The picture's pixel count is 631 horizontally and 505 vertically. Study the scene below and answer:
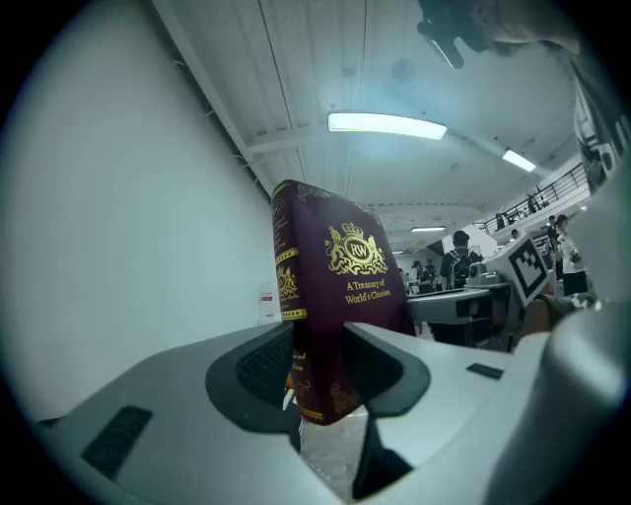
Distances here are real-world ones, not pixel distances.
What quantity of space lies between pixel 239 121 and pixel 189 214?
103.9cm

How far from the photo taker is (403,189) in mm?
2587

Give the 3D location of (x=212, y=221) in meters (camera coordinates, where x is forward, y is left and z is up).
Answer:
(1.112, 0.904, 0.265)

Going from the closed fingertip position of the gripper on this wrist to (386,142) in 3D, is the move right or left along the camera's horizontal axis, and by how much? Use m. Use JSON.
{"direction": "right", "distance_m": 0.880}

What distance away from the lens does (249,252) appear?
1.788 metres

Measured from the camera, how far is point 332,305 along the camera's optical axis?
110 mm

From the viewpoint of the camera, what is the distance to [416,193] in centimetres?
269.9

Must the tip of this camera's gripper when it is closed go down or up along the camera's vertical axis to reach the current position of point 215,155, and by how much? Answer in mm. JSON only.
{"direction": "up", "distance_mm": 950}

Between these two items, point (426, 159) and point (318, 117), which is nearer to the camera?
point (318, 117)

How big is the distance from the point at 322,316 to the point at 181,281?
3.695ft

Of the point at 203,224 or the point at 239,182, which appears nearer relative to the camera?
the point at 203,224

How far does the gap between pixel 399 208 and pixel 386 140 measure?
206.6cm

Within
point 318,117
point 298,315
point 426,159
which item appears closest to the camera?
point 298,315

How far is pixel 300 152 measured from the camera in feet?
5.500

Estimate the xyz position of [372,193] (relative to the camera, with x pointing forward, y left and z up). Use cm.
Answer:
(271.5, -107.3, 114.9)

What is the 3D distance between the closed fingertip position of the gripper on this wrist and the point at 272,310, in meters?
1.944

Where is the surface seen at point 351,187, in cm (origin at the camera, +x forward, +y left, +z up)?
(250.6, -60.7, 115.4)

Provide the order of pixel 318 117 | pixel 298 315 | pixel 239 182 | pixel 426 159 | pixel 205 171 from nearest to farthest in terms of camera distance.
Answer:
pixel 298 315, pixel 205 171, pixel 318 117, pixel 239 182, pixel 426 159

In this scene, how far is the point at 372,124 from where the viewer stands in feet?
3.348

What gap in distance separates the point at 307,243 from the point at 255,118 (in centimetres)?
179.4

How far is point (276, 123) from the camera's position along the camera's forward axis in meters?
1.241

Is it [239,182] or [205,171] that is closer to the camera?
[205,171]

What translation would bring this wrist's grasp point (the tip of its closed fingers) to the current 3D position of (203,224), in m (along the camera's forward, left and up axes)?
(0.899, 0.918, 0.276)

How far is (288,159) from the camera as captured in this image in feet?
5.791

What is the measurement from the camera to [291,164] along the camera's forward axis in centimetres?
186.1

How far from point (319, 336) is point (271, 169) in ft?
7.495

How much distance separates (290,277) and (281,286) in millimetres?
11
